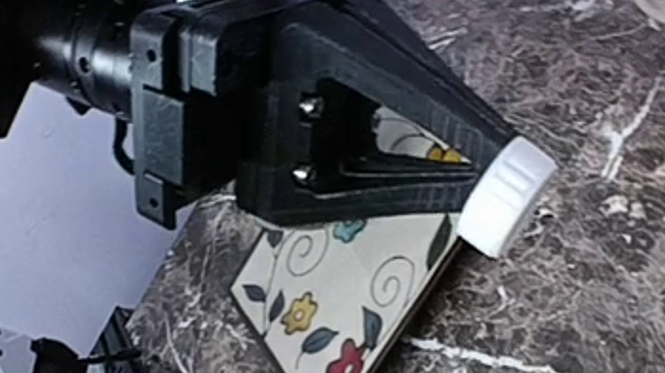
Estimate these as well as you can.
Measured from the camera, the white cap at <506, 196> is 15.1 cm away.
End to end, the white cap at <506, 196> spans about 3.0 cm.
